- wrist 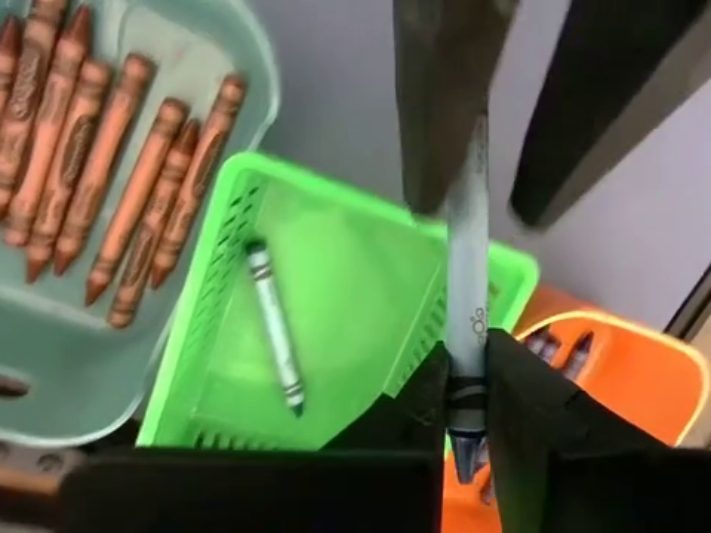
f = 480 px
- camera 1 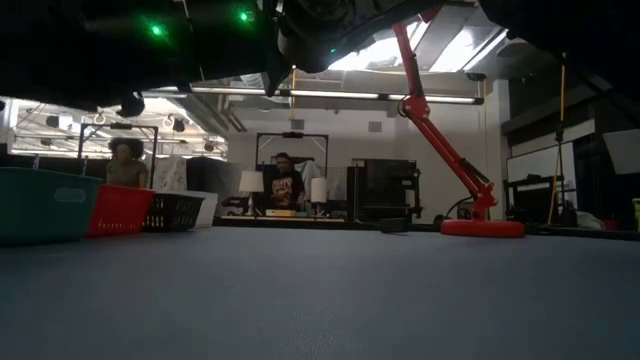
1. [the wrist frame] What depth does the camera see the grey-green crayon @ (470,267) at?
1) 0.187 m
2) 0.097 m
2
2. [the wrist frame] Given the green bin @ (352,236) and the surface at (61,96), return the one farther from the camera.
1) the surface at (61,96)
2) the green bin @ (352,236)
2
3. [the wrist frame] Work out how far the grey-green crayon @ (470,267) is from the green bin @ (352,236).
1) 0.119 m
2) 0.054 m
1
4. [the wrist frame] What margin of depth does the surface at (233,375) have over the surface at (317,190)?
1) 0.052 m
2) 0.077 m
2
